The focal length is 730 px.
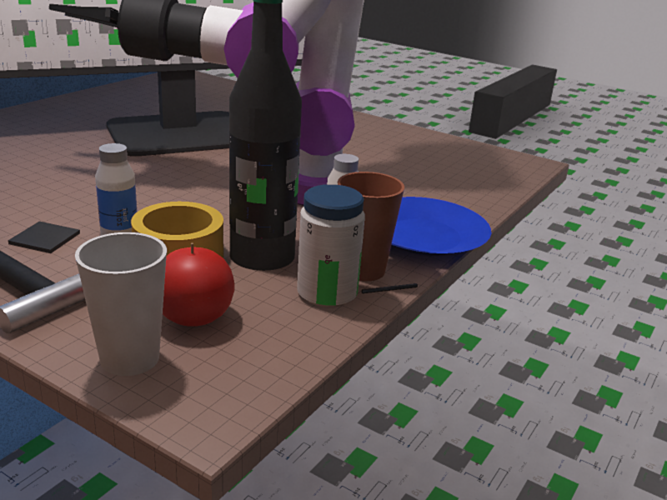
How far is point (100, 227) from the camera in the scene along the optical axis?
856 millimetres

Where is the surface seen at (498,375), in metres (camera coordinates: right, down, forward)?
(0.426, 0.323, 1.871)

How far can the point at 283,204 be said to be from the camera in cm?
78.6

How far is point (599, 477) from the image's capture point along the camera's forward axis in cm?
156.7

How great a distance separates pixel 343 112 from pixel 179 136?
354 mm

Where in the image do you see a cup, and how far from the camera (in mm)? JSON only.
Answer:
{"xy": [124, 298], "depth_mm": 589}

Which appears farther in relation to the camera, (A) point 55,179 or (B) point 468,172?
(B) point 468,172

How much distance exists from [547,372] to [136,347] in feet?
4.875

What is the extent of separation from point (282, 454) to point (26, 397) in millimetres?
548

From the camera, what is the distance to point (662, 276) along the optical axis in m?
2.417

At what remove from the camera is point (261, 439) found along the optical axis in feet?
1.906

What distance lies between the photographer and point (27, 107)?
1.279 metres

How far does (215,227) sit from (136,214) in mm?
94

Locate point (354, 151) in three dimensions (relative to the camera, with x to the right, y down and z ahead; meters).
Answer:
(0.035, -0.161, 1.185)

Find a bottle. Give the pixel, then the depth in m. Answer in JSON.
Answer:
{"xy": [264, 149], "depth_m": 0.748}

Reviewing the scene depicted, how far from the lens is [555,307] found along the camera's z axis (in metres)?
2.190

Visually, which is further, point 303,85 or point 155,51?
point 303,85

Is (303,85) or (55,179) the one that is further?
(55,179)

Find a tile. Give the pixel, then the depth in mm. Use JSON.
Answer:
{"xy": [44, 237], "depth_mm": 841}

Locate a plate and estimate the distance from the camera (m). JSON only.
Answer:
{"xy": [438, 227], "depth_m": 0.935}

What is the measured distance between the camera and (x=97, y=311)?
1.964 ft
